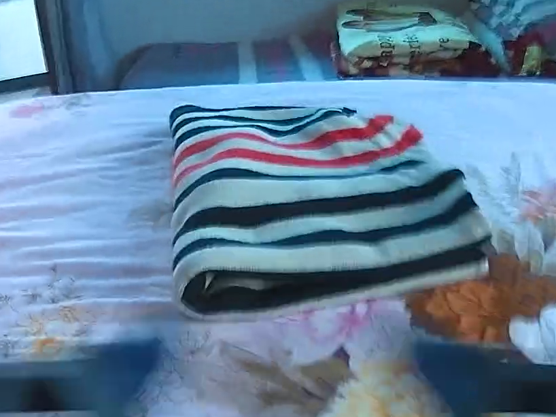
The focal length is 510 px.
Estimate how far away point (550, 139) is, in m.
0.537
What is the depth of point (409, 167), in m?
0.397
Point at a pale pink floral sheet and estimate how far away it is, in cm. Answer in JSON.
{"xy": [18, 233], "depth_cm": 40.0}
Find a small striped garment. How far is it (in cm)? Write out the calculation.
Location: (298, 206)
Opposite edges: (173, 211), (476, 206)
Span in pixels = √((476 − 173)² + (211 − 206)²) = 303 px
Physical span ≈ 21.8 cm
Distance from the camera = focal length × physical span ÷ span in pixels = 510 × 21.8 ÷ 303 = 36.7 cm
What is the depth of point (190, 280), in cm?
30.8
